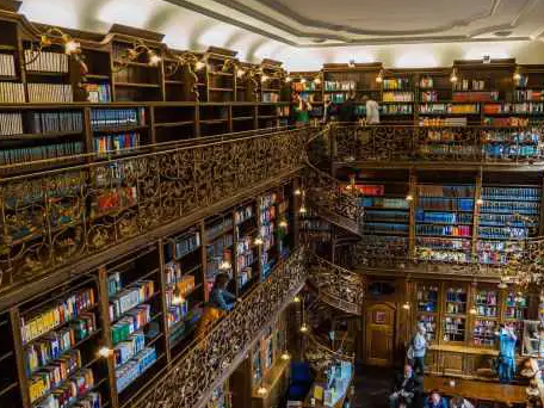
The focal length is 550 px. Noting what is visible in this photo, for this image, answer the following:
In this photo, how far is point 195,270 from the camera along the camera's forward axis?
24.5ft

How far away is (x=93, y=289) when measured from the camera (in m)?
5.27

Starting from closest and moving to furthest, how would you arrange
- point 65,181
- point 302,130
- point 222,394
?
point 65,181
point 222,394
point 302,130

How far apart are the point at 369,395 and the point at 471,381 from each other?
217cm

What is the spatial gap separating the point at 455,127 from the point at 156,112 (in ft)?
20.2

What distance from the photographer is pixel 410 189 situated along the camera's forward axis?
39.2 feet

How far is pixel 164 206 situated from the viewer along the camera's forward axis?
19.0 feet

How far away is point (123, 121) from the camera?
7061 millimetres

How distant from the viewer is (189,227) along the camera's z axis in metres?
6.77

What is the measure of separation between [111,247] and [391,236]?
8.43 meters

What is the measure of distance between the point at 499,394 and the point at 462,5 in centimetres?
709

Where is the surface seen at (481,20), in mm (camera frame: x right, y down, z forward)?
(3477, -3035, 9134)

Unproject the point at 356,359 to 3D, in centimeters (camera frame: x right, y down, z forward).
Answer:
(195, 360, 1253)

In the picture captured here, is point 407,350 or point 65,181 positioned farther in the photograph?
point 407,350

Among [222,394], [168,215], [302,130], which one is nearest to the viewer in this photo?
[168,215]

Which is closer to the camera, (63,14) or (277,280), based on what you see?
(63,14)

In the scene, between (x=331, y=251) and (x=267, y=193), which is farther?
(x=331, y=251)

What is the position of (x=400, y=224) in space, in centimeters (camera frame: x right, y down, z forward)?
(291, 47, 1235)

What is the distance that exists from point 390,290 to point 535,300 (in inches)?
121

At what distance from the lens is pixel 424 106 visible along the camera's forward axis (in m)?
12.4

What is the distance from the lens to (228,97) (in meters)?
10.5

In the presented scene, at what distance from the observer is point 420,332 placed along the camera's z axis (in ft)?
37.2

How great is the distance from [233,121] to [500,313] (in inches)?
282
